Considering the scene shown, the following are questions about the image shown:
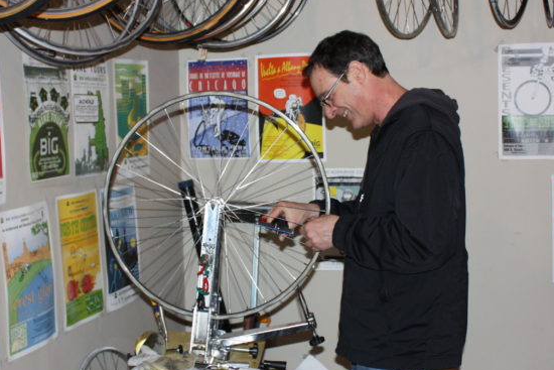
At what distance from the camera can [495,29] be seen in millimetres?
2953

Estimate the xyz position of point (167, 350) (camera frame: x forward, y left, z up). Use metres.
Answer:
(2.21, 0.34, -0.52)

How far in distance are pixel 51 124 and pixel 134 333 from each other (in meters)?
1.01

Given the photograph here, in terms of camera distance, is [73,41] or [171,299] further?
[171,299]

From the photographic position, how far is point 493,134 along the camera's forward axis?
2.97 m

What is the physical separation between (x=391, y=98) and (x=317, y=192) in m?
1.03

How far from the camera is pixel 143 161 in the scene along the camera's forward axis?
9.65 ft

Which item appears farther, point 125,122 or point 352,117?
point 125,122

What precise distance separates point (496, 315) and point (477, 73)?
3.34 feet

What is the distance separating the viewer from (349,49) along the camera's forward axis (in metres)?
2.05

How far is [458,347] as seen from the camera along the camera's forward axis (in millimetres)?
1978

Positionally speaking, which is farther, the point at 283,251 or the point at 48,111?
the point at 283,251

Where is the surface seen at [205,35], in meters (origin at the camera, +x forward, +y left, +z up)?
(2.66, 0.26, 0.55)

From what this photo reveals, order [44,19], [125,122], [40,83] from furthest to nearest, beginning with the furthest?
[125,122] → [40,83] → [44,19]

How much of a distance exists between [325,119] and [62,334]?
4.66 feet

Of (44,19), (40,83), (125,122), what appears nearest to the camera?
(44,19)

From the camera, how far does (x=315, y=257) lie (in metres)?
2.26

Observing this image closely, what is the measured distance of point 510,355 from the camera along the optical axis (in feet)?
9.92

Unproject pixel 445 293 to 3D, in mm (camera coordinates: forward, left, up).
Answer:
(1974, -467, -302)

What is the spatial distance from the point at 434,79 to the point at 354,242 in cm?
132

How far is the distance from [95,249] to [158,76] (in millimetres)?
858

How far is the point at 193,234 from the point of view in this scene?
2637 mm

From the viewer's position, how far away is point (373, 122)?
2169mm
